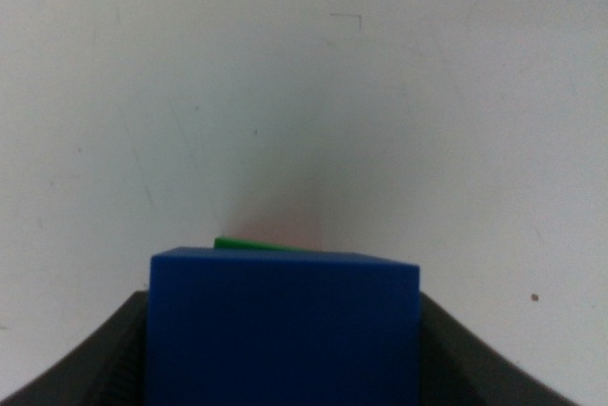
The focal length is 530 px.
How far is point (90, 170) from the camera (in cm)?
25.0
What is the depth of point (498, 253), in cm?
25.6
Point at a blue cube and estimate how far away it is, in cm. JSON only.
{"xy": [283, 328], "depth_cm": 10.5}
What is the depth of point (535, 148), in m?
0.261
